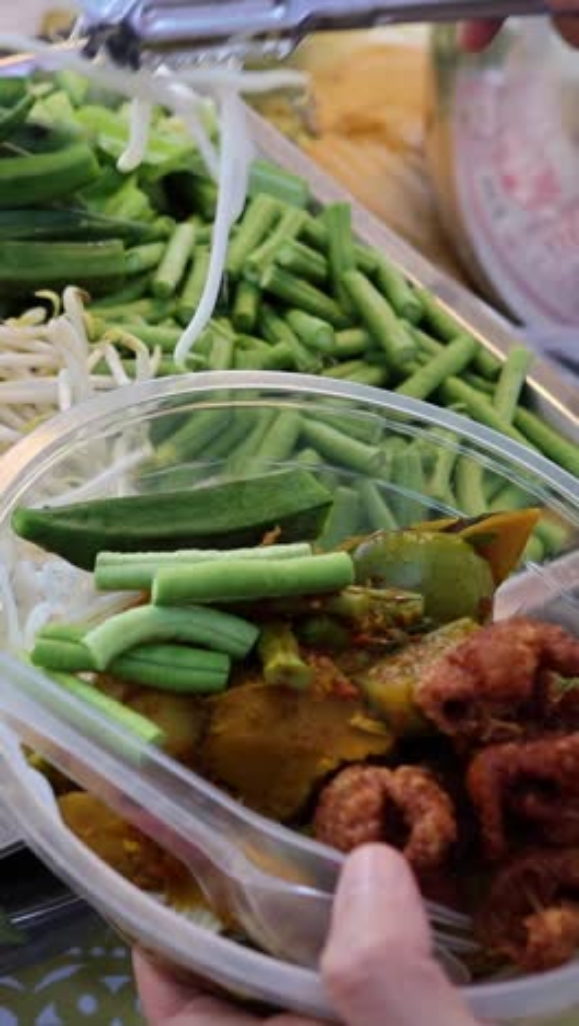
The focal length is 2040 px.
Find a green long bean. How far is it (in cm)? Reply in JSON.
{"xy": [251, 579], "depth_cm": 43.7}
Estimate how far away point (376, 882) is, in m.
0.385
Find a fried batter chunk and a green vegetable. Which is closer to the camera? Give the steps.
Fried batter chunk: at (389, 812), depth: about 41.5 cm
Green vegetable: at (180, 518), depth: about 47.5 cm
Depths: 41.5 < 47.5
Closer: fried batter chunk
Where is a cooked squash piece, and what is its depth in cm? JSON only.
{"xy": [286, 744], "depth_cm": 42.7}
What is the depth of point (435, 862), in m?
0.407
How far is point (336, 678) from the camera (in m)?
0.437
